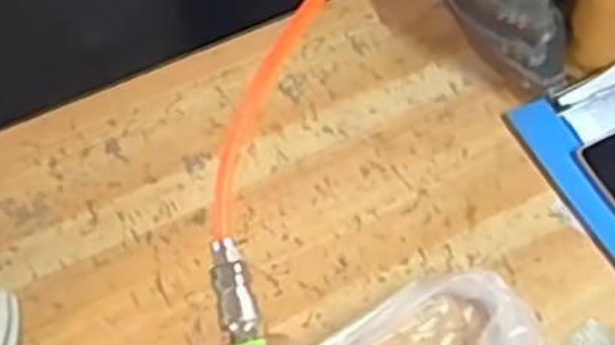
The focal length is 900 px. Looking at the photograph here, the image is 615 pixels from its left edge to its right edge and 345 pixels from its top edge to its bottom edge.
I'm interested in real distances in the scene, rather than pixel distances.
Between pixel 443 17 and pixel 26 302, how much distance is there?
2.004 feet

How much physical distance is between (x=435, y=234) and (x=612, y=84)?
12.15 inches

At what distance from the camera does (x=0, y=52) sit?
1653 mm

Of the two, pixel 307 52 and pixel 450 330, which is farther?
pixel 307 52

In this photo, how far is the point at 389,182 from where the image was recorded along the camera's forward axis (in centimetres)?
102.2

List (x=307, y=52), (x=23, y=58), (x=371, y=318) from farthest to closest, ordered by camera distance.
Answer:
(x=23, y=58)
(x=307, y=52)
(x=371, y=318)

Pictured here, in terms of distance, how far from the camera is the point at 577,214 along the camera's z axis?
1011mm

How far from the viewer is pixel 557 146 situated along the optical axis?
3.431ft

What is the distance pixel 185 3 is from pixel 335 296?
98.0cm

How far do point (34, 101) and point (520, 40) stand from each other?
0.951 metres

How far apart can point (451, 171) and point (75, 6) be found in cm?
99.1

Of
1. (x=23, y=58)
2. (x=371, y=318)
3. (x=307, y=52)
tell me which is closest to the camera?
(x=371, y=318)

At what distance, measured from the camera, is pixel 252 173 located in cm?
101.5

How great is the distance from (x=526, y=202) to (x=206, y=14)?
0.929 m

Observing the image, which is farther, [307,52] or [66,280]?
[307,52]

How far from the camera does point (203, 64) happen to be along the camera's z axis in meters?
1.083

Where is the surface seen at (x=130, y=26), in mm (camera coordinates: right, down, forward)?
(-343, -284, 1717)

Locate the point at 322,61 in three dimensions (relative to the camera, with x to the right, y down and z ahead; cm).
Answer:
(1.8, -13.8, 110.8)

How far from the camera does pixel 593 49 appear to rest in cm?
109.2

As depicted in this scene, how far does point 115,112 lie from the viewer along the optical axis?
1.049 metres

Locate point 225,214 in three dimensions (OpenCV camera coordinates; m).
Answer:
(-0.091, 0.047, 0.991)

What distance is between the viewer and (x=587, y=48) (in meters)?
1.095

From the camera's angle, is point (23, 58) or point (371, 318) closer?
point (371, 318)
